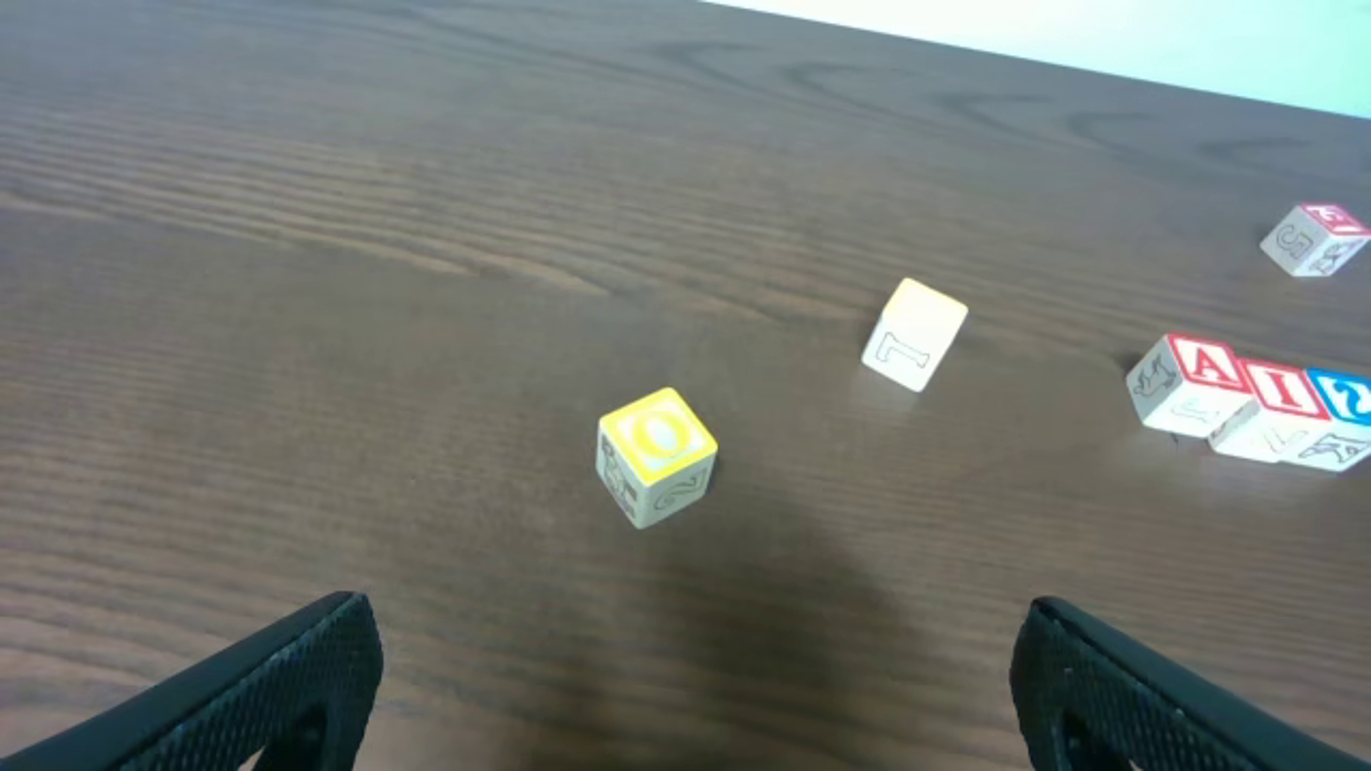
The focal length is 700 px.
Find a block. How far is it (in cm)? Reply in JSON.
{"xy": [654, 442], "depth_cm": 22.8}
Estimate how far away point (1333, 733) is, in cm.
22.7
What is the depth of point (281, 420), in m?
0.245
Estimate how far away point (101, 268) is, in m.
0.279
